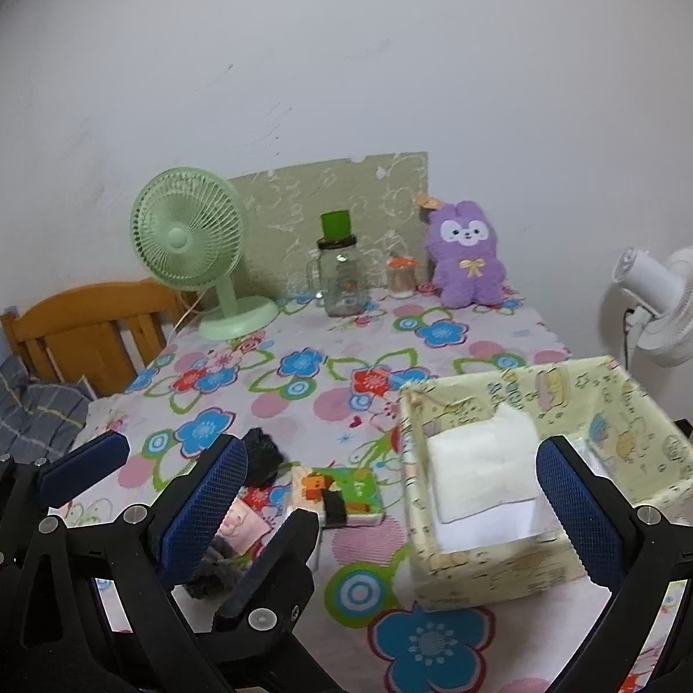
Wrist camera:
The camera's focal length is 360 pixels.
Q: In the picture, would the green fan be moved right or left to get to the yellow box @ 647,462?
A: Right.
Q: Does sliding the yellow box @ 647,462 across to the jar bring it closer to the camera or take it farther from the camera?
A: Farther.
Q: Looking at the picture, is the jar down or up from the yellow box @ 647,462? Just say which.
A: Up.
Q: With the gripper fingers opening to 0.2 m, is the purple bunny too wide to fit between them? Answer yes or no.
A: No.
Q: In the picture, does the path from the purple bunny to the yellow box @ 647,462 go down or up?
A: Down.
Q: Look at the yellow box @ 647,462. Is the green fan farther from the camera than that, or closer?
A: Farther.
